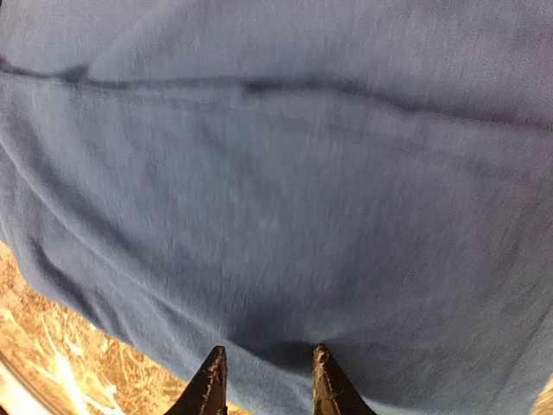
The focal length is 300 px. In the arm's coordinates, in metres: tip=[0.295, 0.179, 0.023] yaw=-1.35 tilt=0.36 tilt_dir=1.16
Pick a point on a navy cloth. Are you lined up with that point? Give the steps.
Navy cloth: at (268, 181)
Going straight down, the gripper lands at: (277, 342)
Offset right in the image ≈ -0.002 m
Offset up in the image ≈ 0.060 m
Image right, in the arm's axes = (cos(yaw), sin(yaw)) = (cos(-1.35), sin(-1.35)) = (0.219, -0.976)
Image up, in the arm's axes = (-sin(yaw), cos(yaw)) = (0.976, 0.219)
Move = offset right · image right + offset up · image up = -0.002 · (0.219, -0.976) + 0.060 · (0.976, 0.219) = (0.058, 0.015) m
New position = tip + move = (0.295, 0.179) + (0.058, 0.015) = (0.353, 0.194) m
Length of the move = √(0.058² + 0.015²) = 0.060 m
Lined up (within 0.02 m)? 0.060 ≥ 0.02, so no
